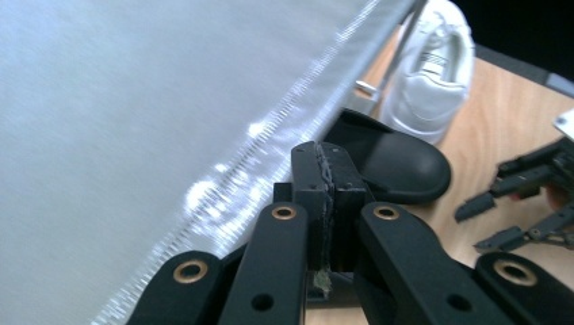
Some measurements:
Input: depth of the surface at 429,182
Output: Around 307 mm.
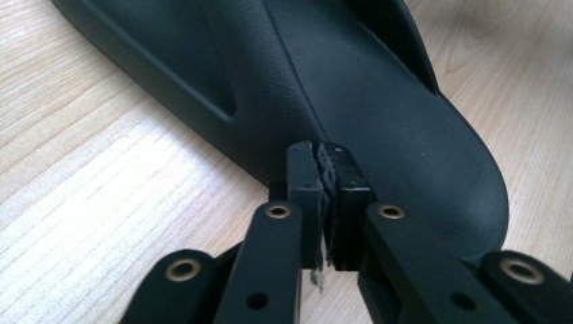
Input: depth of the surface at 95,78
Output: Around 132 mm.
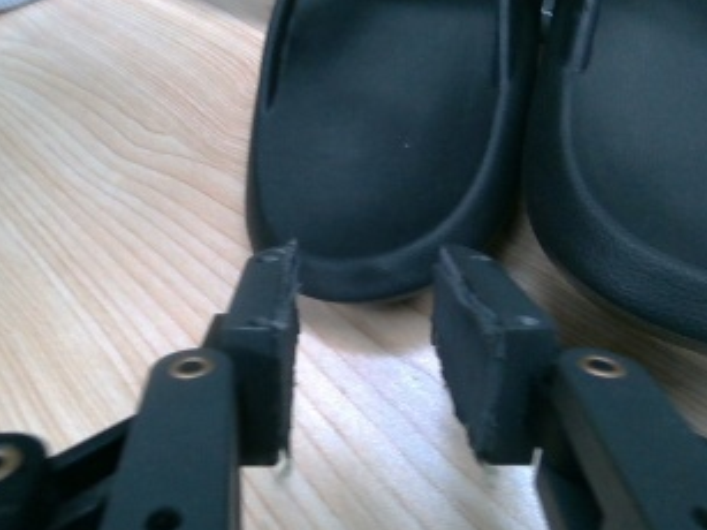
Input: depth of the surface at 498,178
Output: Around 139 mm.
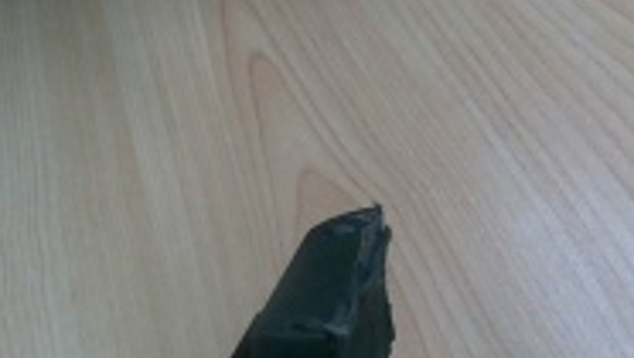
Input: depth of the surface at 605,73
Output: Around 212 mm.
